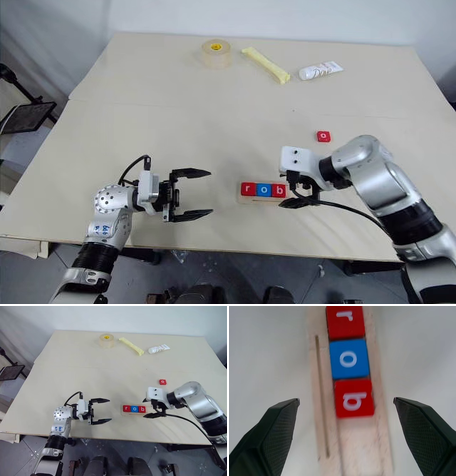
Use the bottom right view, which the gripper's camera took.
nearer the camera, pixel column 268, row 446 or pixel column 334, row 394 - Pixel column 268, row 446.
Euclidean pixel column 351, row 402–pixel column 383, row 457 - 6 centimetres.
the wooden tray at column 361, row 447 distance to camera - 13 centimetres.
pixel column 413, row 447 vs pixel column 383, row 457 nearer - Pixel column 413, row 447.
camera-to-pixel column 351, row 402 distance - 12 centimetres.
